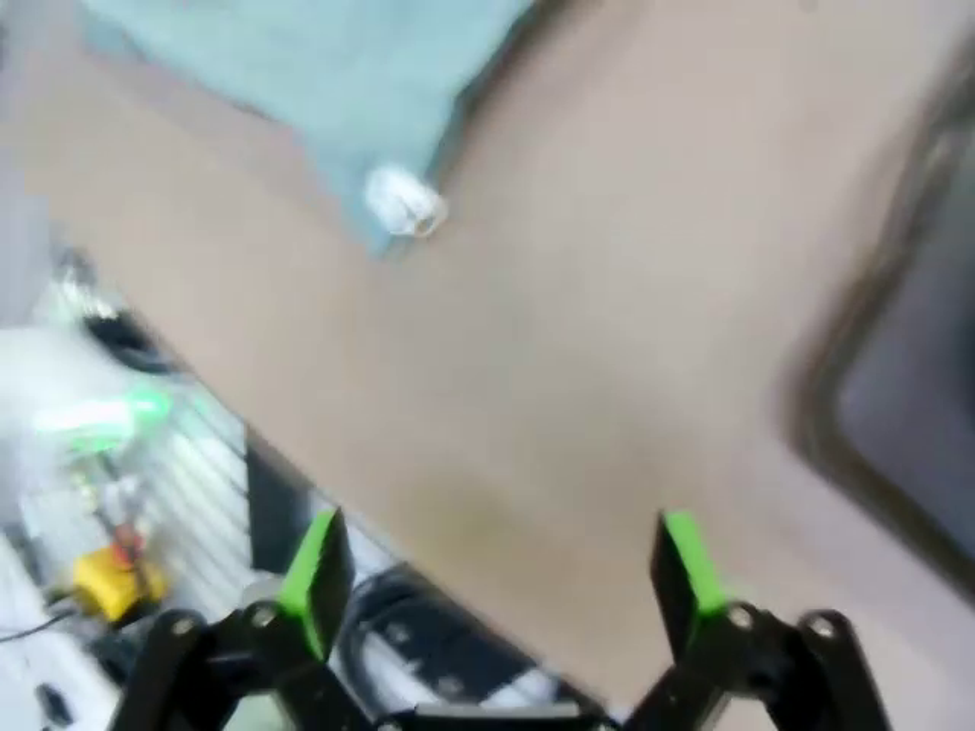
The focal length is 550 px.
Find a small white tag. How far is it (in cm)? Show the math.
Position in the image: (402, 201)
Endpoints: (366, 175), (433, 229)
Span in pixels = √((433 - 366)² + (229 - 175)²) = 86 px
Real span ≈ 3.9 cm
Depth = focal length · real span / span in pixels = 550 · 3.9 / 86 = 24.9 cm
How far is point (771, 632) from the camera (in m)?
0.090
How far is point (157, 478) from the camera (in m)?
0.493
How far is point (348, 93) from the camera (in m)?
0.242
